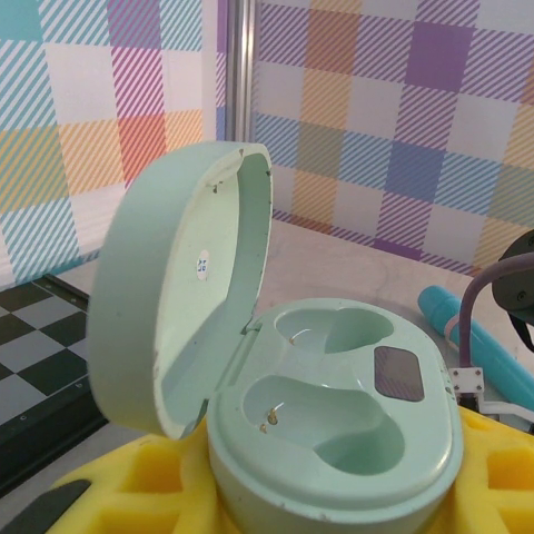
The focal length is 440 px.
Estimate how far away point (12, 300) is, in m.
0.404
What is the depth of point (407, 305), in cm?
57.0
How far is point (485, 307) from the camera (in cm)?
59.1
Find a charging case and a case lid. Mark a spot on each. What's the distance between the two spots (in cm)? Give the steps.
Charging case: pixel (323, 395), depth ~ 7.1 cm
Case lid: pixel (147, 353), depth ~ 4.9 cm
Gap across the image ~ 2.2 cm
Depth gap = 7.1 - 4.9 = 2.2 cm
Total distance = sqrt(gap across the image**2 + depth gap**2) = sqrt(2.2**2 + 2.2**2) = 3.1 cm
